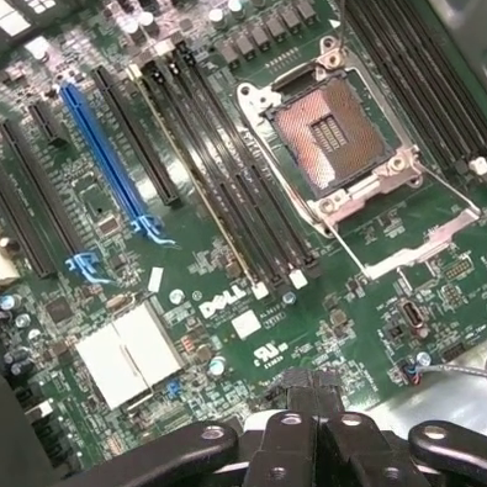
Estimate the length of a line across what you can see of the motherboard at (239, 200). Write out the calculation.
Actual size ≈ 31.0 cm
Opposite edges: (8, 350), (461, 56)
Size in pixels = √((461 − 8)² + (350 − 56)²) = 540 px
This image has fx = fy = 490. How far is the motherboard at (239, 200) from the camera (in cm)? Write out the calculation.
Depth = focal length × actual size ÷ size in pixels = 490 × 31.0 ÷ 540 = 28.1 cm
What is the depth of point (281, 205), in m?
0.27
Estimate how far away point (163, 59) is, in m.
0.27
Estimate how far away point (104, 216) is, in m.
0.28
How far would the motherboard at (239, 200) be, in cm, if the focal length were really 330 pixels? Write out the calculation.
Depth = focal length × actual size ÷ size in pixels = 330 × 31.0 ÷ 540 = 18.9 cm
